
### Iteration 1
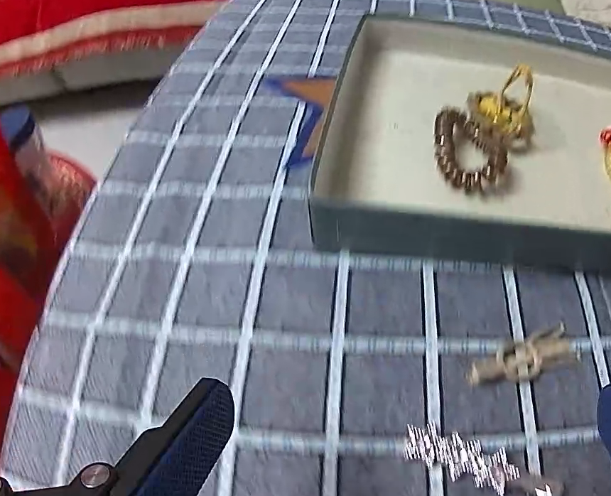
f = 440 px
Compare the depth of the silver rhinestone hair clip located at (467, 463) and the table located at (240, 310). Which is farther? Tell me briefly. The table sits farther back.
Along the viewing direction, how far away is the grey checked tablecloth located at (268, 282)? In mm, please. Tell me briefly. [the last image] I'd say 201 mm.

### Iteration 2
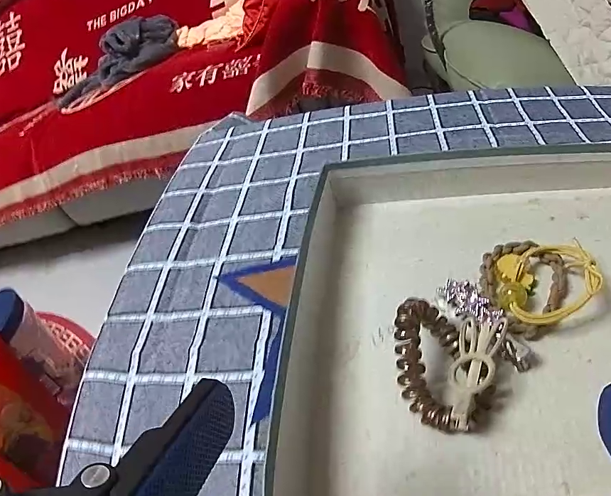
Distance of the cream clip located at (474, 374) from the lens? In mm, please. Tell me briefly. It's roughly 161 mm from the lens.
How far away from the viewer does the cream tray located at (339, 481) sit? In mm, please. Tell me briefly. That's 162 mm.
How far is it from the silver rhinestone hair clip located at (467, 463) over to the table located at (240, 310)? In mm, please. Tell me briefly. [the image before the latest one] roughly 114 mm
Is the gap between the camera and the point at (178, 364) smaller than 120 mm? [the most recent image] no
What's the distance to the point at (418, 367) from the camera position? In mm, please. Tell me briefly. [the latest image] About 172 mm from the camera.
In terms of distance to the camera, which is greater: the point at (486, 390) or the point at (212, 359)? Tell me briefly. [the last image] Farther: the point at (212, 359)
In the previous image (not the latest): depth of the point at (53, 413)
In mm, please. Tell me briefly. I'd say 167 mm.
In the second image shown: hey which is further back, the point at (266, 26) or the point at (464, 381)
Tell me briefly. It's the point at (266, 26).
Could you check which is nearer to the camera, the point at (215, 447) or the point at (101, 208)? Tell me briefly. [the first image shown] The nearer one is the point at (215, 447).
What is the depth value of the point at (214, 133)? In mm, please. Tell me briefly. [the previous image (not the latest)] It's 272 mm away.
